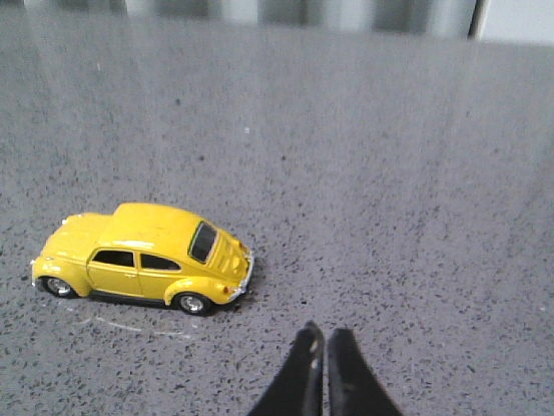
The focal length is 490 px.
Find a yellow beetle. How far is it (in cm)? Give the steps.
Location: (147, 251)
Endpoints: (46, 243), (251, 269)
Span in pixels = sqrt((251 - 46)^2 + (269 - 243)^2) = 207 px
Real span: about 10.5 cm
Depth = focal length * real span / span in pixels = 490 * 10.5 / 207 = 24.9 cm
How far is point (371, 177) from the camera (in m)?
0.361
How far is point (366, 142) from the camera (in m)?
0.398
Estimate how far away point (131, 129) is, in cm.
38.9
